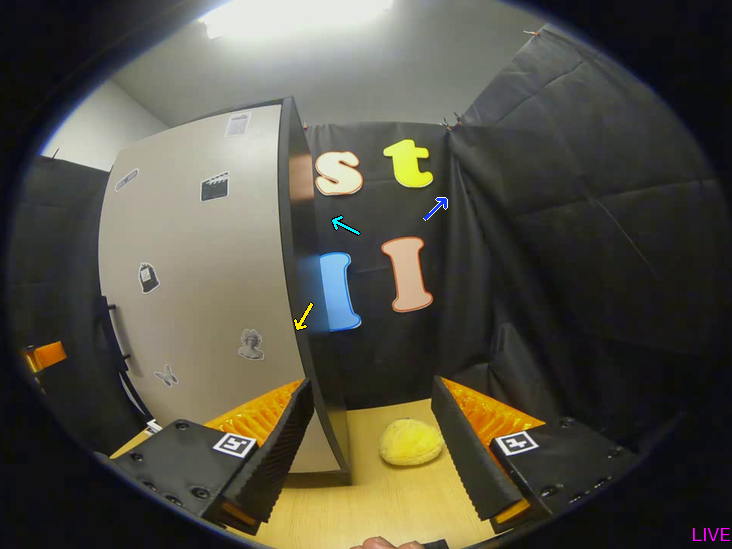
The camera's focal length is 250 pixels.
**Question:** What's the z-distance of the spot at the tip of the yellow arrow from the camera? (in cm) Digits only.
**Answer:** 30.7

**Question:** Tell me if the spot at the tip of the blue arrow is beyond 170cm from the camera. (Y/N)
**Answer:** N

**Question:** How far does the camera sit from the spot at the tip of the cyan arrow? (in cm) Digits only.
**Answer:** 84.4

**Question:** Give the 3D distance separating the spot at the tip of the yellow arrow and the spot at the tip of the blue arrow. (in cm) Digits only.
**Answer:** 84.4

